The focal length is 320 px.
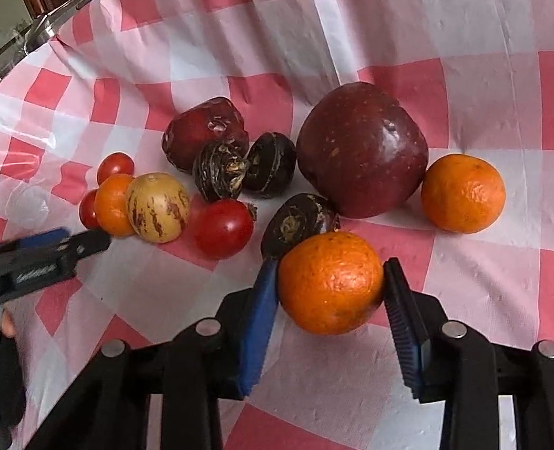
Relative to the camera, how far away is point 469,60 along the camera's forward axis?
0.129 m

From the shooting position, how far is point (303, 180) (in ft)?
0.651

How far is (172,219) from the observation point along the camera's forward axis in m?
0.191

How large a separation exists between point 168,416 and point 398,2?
0.615 feet

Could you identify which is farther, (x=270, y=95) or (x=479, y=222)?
(x=270, y=95)

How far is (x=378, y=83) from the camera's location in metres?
0.177

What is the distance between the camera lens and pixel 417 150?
0.134m

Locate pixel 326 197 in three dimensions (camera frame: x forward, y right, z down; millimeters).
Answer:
(154, 24, -13)

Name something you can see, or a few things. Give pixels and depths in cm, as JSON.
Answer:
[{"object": "bumpy round orange", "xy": [330, 282], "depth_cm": 10.2}]

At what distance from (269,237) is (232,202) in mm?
33

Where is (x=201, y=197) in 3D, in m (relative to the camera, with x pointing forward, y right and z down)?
(0.225, -0.054, -0.018)

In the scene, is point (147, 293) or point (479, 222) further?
point (147, 293)

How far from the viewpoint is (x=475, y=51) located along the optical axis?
0.406 feet

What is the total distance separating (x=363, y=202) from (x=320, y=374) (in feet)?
0.261

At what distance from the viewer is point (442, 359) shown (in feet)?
0.228

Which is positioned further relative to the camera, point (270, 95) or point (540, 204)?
point (270, 95)

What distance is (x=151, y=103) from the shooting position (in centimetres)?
29.0

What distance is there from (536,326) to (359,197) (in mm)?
101
